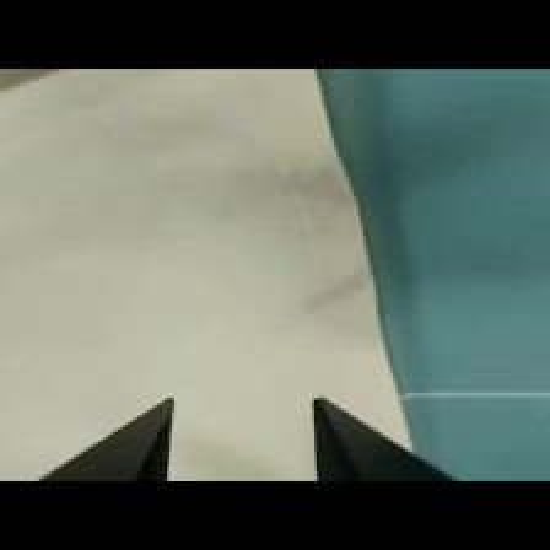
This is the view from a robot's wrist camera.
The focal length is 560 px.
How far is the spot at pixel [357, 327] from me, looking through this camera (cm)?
Roughly 19.6 cm.
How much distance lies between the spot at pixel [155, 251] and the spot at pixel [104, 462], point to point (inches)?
Roughly 4.2 in.
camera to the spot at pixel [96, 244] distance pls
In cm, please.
Roughly 23.8 cm.
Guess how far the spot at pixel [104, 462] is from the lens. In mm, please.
Roughly 138 mm.
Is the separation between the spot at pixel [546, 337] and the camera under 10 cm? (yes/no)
No.
